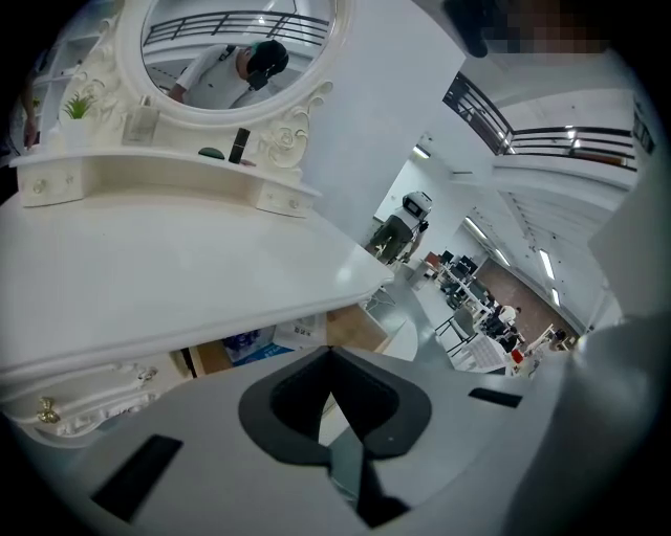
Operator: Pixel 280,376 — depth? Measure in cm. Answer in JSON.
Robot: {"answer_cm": 6.2}
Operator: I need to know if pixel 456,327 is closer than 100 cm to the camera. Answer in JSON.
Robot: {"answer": false}
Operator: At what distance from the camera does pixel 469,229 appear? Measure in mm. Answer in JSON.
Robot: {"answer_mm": 3706}
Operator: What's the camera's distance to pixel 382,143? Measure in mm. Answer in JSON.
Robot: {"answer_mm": 610}
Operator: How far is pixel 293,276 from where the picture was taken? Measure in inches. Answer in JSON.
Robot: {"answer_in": 8.8}
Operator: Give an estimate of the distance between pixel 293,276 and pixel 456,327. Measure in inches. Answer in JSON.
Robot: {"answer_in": 105.0}
